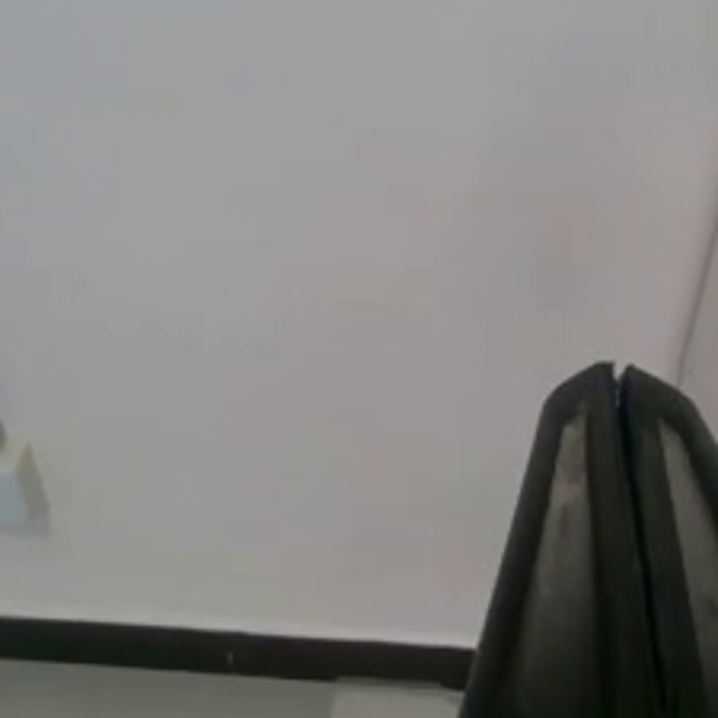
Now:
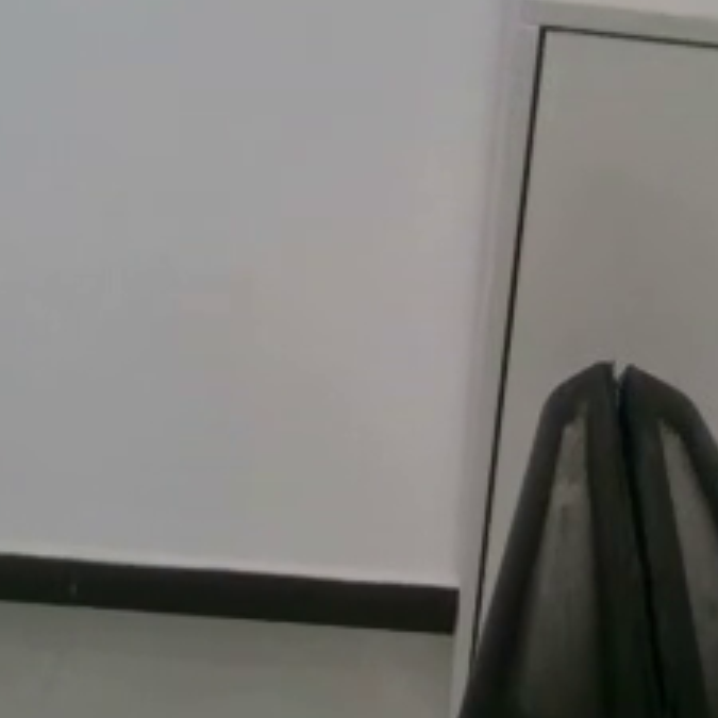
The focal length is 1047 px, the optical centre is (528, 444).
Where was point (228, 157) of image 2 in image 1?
[442, 268]
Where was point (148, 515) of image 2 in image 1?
[315, 591]
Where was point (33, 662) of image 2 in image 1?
out of view
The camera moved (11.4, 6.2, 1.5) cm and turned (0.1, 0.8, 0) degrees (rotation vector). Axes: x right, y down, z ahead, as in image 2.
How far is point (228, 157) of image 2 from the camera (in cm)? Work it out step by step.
Same point in image 1: (442, 268)
Lens distortion: small
Corrected for the turn = (442, 268) rotated by (-0.1, -0.8, 0) degrees = (427, 270)
Shift in x = 427 - 228 = 199 px
Pixels from centre = 427 - 528 = -101 px
Depth = (focal length * move right - pixels from centre * move ahead) / shift = (1047 * 11.4 - (-101) * 1.5) / 199 = (11935.8 - (-151.5)) / 199 = 12087.3 / 199 = 60.7 cm
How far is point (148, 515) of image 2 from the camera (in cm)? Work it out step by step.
Same point in image 1: (315, 591)
Lens distortion: small
Corrected for the turn = (315, 591) rotated by (-0.1, -0.8, 0) degrees = (300, 593)
Shift in x = 300 - 148 = 152 px
Pixels from centre = 300 - 528 = -228 px
Depth = (focal length * move right - pixels from centre * move ahead) / shift = (1047 * 11.4 - (-228) * 1.5) / 152 = (11935.8 - (-342)) / 152 = 12277.8 / 152 = 80.8 cm
